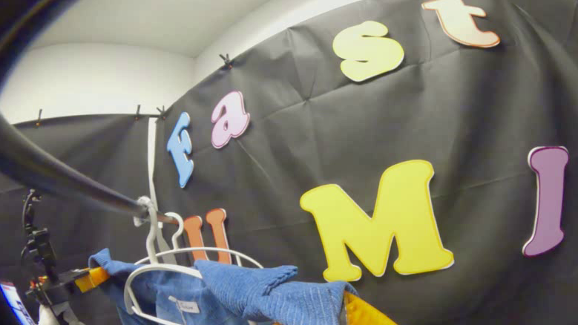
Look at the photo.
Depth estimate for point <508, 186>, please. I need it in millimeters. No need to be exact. 355mm
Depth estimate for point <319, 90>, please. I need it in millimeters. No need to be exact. 718mm
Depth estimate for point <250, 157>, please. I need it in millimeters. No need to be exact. 806mm
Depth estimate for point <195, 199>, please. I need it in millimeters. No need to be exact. 966mm
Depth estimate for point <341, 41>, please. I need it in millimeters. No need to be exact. 702mm
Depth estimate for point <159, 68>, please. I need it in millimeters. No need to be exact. 1668mm
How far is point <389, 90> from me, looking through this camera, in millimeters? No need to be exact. 585mm
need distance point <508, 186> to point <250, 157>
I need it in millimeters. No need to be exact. 765mm
